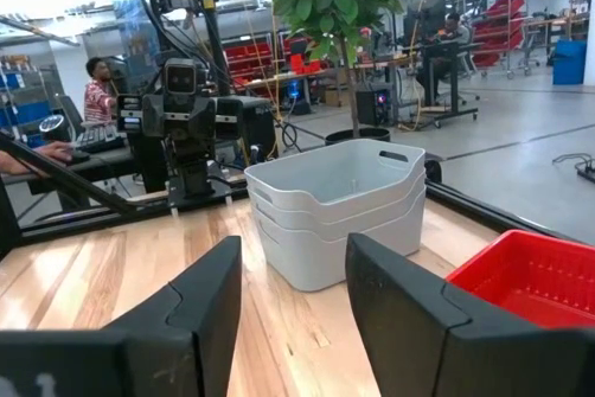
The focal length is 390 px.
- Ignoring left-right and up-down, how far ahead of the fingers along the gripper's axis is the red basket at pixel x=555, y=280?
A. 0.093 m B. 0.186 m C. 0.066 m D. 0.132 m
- B.
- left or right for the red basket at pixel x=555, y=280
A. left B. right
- B.
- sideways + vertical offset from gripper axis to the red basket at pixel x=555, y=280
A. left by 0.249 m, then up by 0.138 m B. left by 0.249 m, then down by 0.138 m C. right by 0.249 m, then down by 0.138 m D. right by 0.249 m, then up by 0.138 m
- C.
